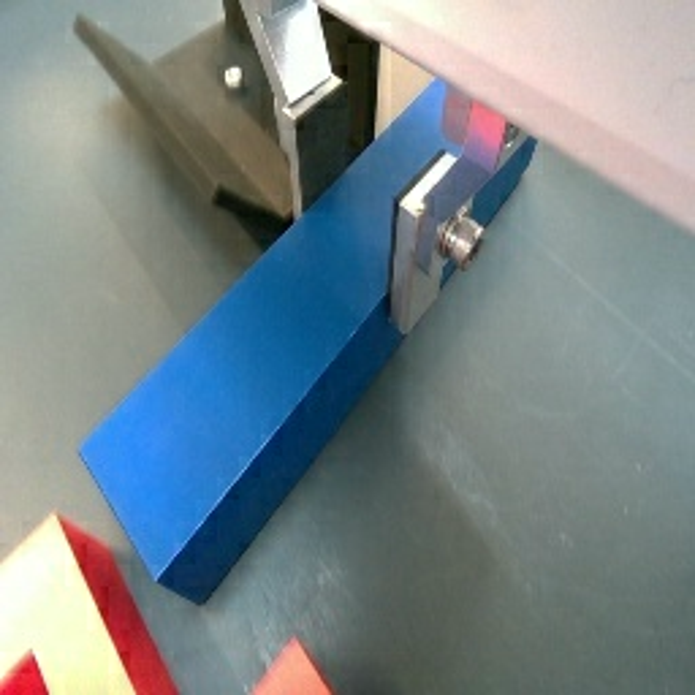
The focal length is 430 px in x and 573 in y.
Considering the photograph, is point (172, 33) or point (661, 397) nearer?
point (661, 397)

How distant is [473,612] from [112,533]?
0.391ft

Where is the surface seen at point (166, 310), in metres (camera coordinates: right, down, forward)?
(-0.072, -0.011, 0.176)

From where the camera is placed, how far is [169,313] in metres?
0.175

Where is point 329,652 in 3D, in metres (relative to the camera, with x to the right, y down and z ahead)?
(-0.003, 0.069, 0.127)

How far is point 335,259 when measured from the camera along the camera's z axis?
13.4cm

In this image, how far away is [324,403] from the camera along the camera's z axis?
0.427 ft

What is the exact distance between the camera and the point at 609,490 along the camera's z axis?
0.145m

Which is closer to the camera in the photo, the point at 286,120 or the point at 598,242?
the point at 286,120

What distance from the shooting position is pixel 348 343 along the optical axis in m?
0.123

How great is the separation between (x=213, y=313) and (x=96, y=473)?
4.5 cm

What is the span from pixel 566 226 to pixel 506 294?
0.044 m

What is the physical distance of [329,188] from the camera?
14.6 cm

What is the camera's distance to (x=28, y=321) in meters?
0.175

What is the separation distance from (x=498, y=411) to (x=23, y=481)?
0.563ft

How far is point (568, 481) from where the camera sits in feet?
0.481

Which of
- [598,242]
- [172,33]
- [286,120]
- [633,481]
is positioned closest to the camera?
[286,120]

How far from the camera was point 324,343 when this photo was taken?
12.2cm

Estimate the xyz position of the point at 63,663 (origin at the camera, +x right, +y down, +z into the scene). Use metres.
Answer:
(-0.066, 0.057, 0.100)

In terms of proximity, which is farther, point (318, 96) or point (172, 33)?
point (172, 33)

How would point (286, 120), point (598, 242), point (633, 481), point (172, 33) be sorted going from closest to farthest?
1. point (286, 120)
2. point (633, 481)
3. point (598, 242)
4. point (172, 33)

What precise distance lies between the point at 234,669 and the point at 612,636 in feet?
0.376

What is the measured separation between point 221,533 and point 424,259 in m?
0.078
